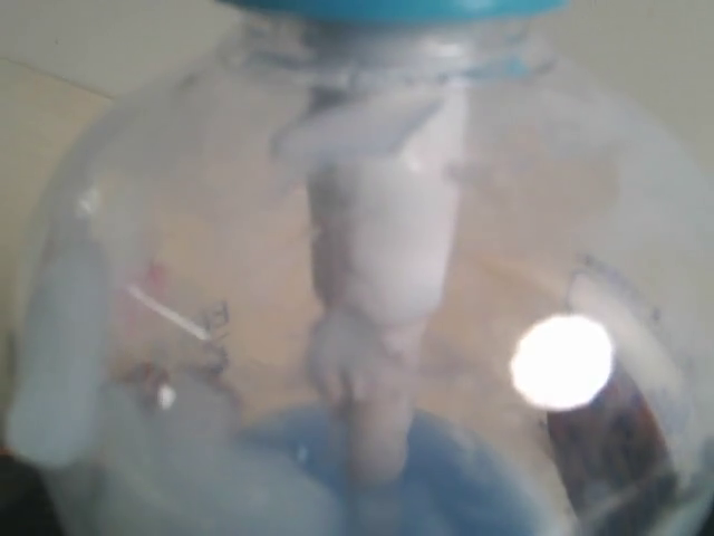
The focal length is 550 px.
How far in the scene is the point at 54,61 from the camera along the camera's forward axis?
513 mm

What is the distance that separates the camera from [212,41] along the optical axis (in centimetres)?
39.9

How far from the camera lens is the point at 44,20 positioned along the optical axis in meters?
0.485

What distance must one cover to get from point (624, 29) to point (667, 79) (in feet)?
0.104

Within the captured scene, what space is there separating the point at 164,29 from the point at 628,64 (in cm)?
32.1

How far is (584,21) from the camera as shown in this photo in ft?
0.873

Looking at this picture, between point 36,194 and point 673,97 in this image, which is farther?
point 36,194

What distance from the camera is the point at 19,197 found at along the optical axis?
381 millimetres

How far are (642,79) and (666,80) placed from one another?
0.011 m

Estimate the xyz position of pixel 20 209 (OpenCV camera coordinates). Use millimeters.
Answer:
(-222, -25, 369)

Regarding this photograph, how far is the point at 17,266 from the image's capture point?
0.326m

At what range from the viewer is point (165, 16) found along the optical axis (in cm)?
40.8

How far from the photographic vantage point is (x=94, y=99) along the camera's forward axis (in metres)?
0.499

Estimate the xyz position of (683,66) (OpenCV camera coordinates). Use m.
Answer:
(0.151, -0.083, 0.255)

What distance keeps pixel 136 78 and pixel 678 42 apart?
397 millimetres

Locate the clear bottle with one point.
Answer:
(368,279)
